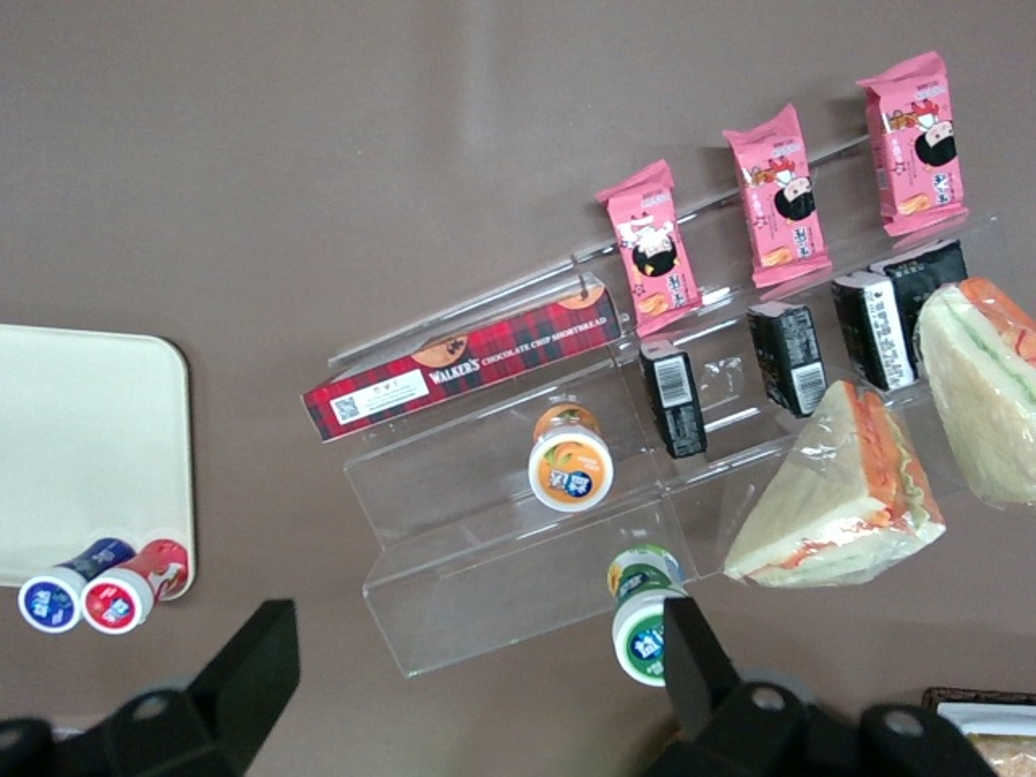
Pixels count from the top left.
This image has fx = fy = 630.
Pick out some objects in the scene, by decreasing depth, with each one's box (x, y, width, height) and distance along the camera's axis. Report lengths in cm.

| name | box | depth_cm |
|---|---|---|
| white plastic tray | [0, 325, 196, 263] | 59.3 |
| white bottle red label | [83, 541, 106, 90] | 53.4 |
| pink snack package | [596, 160, 105, 177] | 47.0 |
| pink snack package | [724, 104, 106, 184] | 46.2 |
| red plaid cookie box | [303, 285, 319, 157] | 45.2 |
| pink snack package | [858, 52, 110, 184] | 44.6 |
| small black box | [641, 340, 65, 118] | 42.0 |
| small black box | [871, 240, 97, 127] | 41.6 |
| small black box | [748, 303, 79, 115] | 40.6 |
| white bottle orange label | [529, 403, 85, 109] | 40.4 |
| small black box | [832, 272, 84, 118] | 40.2 |
| wrapped sandwich | [918, 278, 118, 225] | 36.0 |
| wrapped sandwich | [724, 382, 220, 206] | 31.9 |

